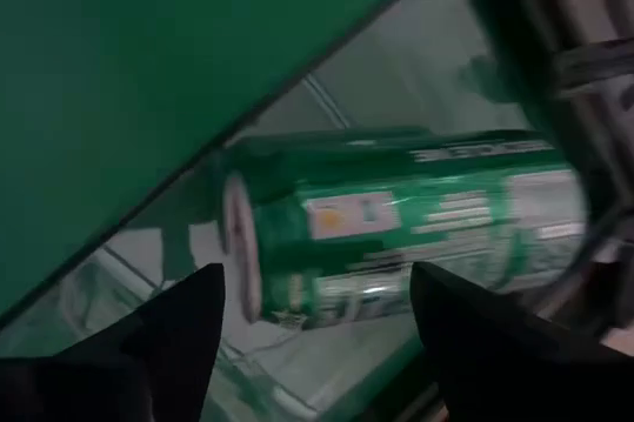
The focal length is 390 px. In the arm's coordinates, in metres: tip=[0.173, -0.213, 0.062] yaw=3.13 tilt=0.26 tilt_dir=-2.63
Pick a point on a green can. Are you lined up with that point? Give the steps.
Green can: pixel (399, 222)
Going straight down, the gripper lands at: (310, 279)
Offset right in the picture ≈ 0.026 m
Offset up in the picture ≈ 0.015 m
Picture right, in the arm's axes = (cos(yaw), sin(yaw)) = (cos(3.13), sin(3.13)) = (-1.000, 0.012)
Picture up, in the arm's axes = (-sin(yaw), cos(yaw)) = (-0.012, -1.000)
Move = offset right * picture right + offset up * picture up = 0.026 * (-1.000, 0.012) + 0.015 * (-0.012, -1.000) = (-0.026, -0.015) m
Goal = tip + move = (0.173, -0.213) + (-0.026, -0.015) = (0.147, -0.228) m
Length of the move = sqrt((-0.026)^2 + (-0.015)^2) = 0.030 m
Lined up (within 0.02 m)? 0.030 >= 0.02, so no
